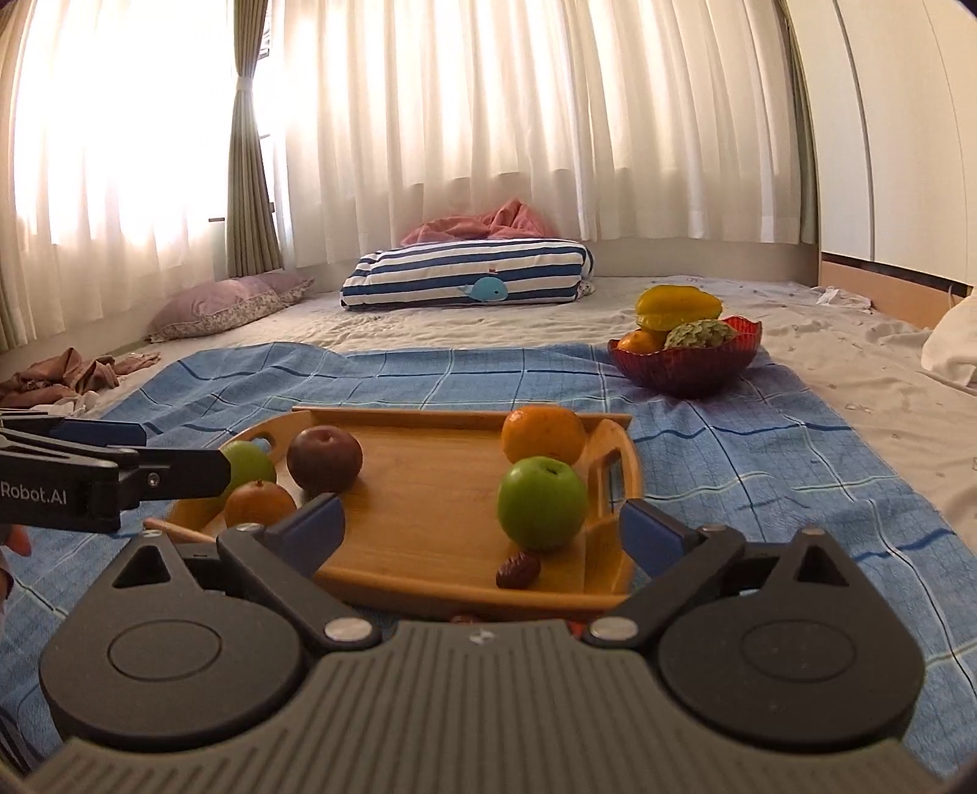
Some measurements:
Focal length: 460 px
If this image were displayed normally, would the part of the blue checked cloth at x=761, y=458 show up on the left or right half? -> right
Which side, right or left, should the arm veer to avoid clipping the blue checked cloth at x=761, y=458? -> left
